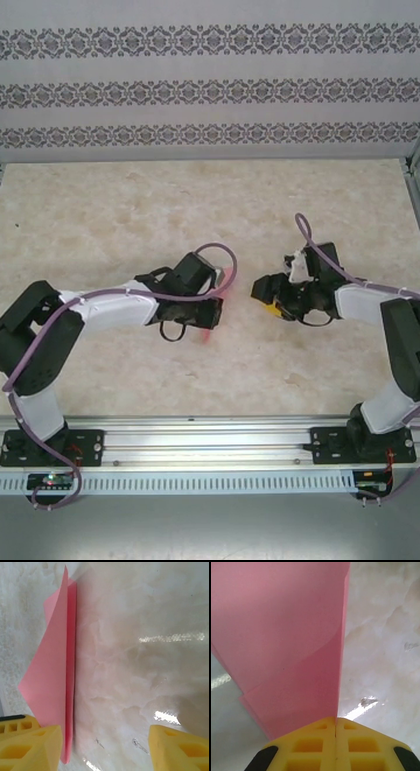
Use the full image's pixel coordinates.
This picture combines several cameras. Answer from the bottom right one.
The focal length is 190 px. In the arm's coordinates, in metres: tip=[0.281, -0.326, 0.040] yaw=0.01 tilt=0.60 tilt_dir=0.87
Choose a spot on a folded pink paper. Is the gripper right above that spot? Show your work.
Folded pink paper: pixel (280, 628)
Where the gripper would land: (318, 712)
Gap right in the image ≈ -0.023 m
Gap up in the image ≈ 0.052 m
Image right, in the arm's axes = (cos(yaw), sin(yaw)) = (cos(0.01), sin(0.01)) = (1.000, 0.010)
Image up, in the arm's axes = (-sin(yaw), cos(yaw)) = (-0.010, 1.000)
Move = gap right × image right + gap up × image up = -0.023 × (1.000, 0.010) + 0.052 × (-0.010, 1.000) = (-0.024, 0.052) m
Target = tip + move = (0.281, -0.326) + (-0.024, 0.052) = (0.257, -0.274) m
Length of the move = √((-0.024)² + 0.052²) = 0.057 m
Lined up (within 0.02 m)? 0.057 ≥ 0.02, so no
